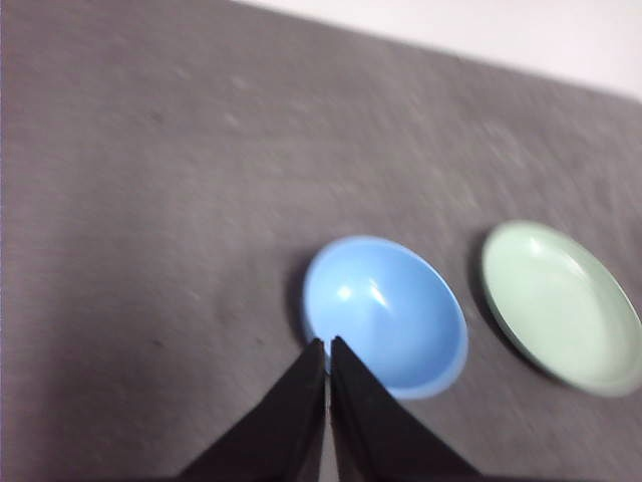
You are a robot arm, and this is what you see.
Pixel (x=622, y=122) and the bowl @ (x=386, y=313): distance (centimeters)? Straight line: 79.6 cm.
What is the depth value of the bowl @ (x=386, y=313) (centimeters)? Depth: 40.5 cm.
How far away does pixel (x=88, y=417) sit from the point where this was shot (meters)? 0.288 m.
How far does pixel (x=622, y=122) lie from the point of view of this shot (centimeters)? Close to 91.2 cm.
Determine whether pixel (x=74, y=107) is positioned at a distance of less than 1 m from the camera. yes
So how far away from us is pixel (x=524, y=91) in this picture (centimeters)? Depth: 82.4 cm.
